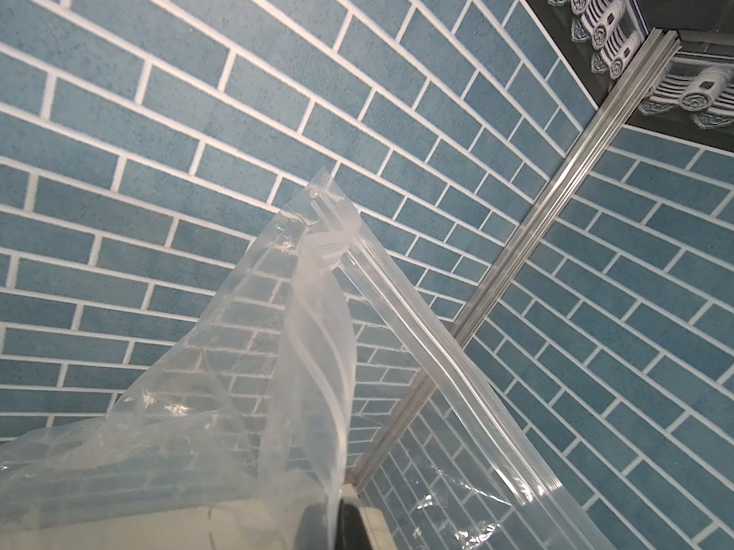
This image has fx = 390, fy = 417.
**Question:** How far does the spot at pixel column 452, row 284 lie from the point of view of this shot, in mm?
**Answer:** Roughly 710 millimetres

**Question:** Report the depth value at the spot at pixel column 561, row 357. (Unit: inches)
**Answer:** Roughly 26 inches

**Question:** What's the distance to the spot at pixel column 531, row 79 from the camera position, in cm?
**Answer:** Roughly 56 centimetres

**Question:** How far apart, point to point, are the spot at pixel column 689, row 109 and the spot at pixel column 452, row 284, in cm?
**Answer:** Roughly 40 centimetres

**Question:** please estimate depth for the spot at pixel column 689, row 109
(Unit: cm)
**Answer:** Roughly 60 centimetres

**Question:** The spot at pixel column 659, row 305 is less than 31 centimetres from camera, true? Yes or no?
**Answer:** No

